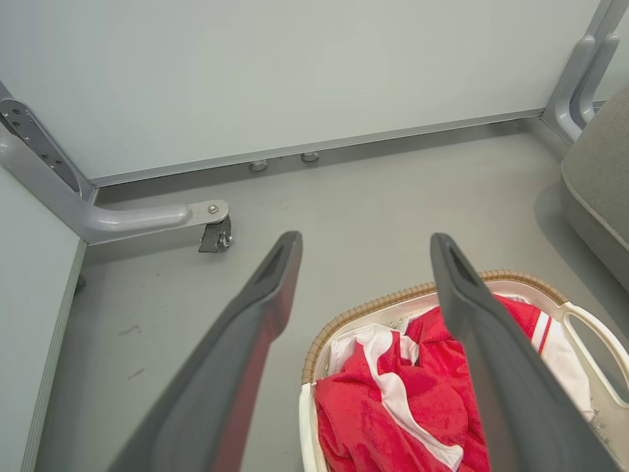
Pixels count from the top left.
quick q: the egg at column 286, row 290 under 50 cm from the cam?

No egg in this image.

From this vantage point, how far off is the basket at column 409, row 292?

34 cm.

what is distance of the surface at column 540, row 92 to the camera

60 cm.

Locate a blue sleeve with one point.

Not in view.

